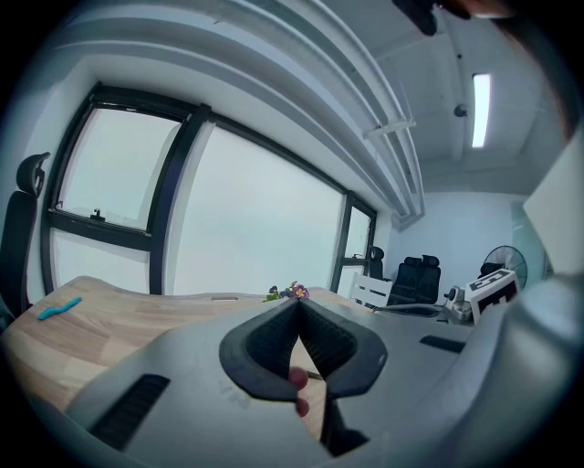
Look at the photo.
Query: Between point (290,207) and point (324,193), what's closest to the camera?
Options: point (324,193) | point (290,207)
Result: point (290,207)
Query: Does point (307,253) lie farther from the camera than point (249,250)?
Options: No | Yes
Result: Yes
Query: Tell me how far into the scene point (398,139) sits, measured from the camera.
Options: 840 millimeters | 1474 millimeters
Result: 840 millimeters
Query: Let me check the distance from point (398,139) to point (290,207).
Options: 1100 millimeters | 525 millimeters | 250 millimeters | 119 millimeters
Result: 1100 millimeters
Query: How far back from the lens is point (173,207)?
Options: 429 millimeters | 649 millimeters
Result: 649 millimeters
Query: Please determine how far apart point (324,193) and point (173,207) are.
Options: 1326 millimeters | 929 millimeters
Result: 1326 millimeters
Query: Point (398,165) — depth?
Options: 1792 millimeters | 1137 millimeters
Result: 1137 millimeters
